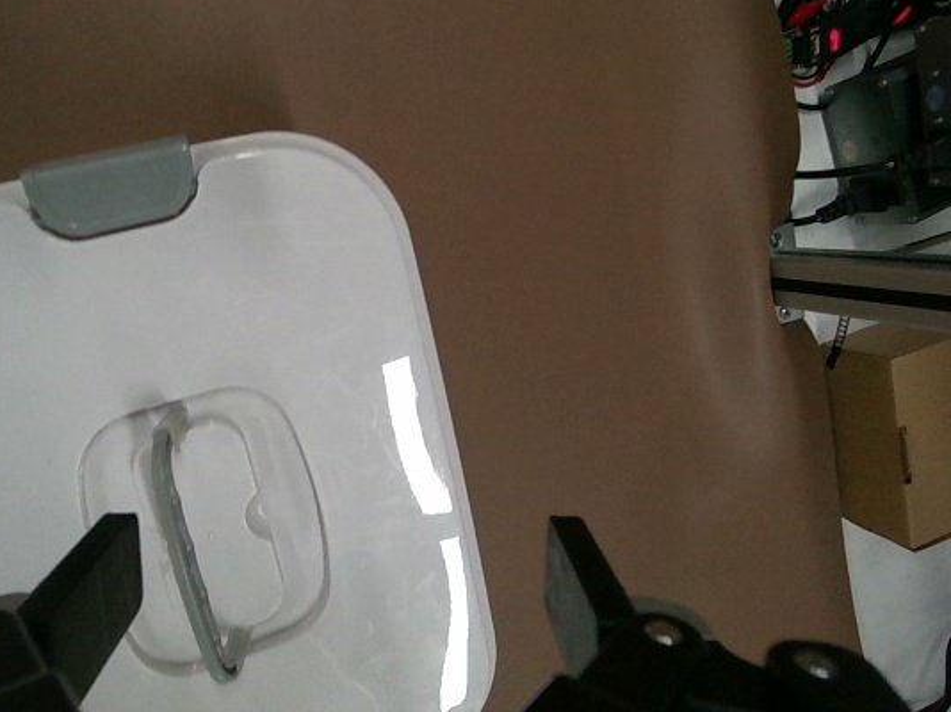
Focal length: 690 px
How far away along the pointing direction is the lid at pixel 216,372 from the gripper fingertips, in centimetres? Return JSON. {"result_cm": 13.1}
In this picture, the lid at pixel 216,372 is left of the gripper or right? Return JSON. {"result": "left"}
